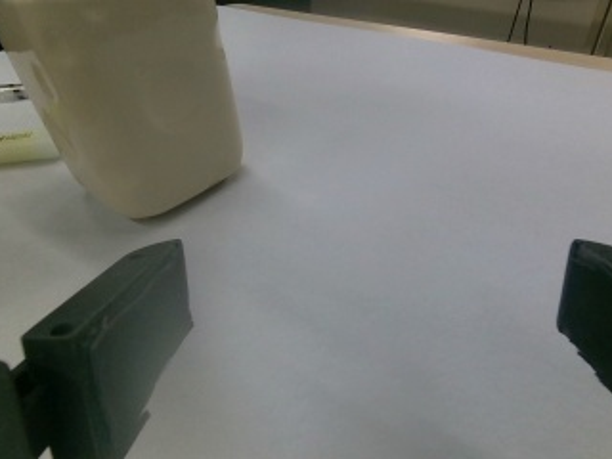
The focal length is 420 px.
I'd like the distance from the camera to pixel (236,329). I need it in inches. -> 6.6 inches.
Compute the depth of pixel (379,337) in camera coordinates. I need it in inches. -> 6.2 inches.
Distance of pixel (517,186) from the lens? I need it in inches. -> 8.7 inches.
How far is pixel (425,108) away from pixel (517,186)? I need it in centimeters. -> 10.8 centimeters.
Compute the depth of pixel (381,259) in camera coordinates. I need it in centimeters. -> 18.9 centimeters.
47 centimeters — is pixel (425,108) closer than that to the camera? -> Yep.
